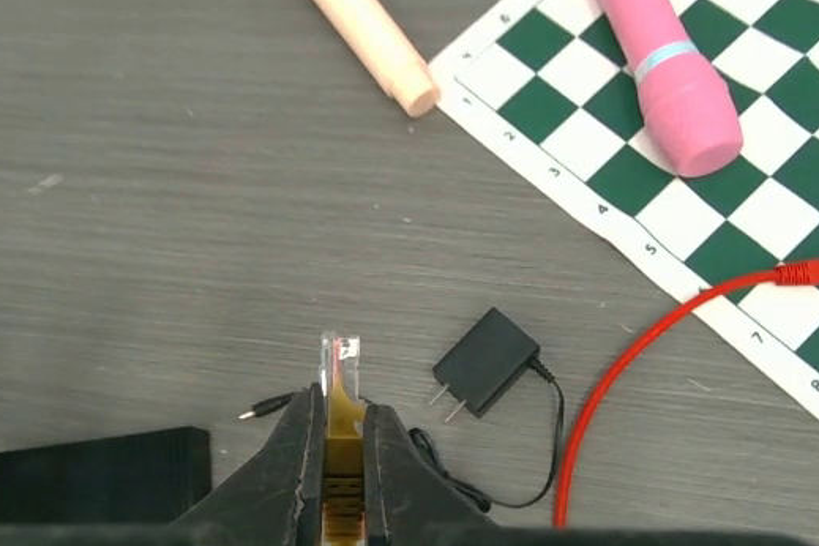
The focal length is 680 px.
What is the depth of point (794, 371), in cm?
36.0
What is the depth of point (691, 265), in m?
0.384
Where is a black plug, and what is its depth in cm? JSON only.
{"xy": [480, 368], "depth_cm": 36.4}
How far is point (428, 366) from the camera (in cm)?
39.2
